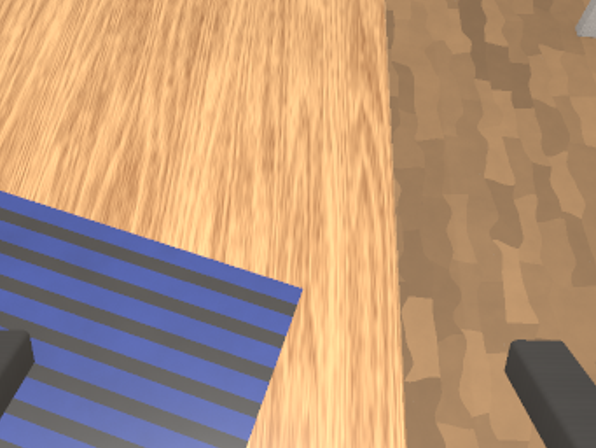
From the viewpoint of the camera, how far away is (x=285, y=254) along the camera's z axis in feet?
1.479

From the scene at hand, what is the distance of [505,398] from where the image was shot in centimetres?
105.7

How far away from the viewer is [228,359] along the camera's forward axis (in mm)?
401

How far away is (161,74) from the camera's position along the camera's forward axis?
1.787 feet

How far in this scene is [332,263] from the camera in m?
0.450

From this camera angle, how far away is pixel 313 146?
20.12 inches

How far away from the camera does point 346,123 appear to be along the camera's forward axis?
1.732 feet

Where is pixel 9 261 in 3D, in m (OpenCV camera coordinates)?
(-0.211, 0.028, 0.428)

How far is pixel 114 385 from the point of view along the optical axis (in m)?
0.385

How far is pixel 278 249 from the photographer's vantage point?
45.3 centimetres
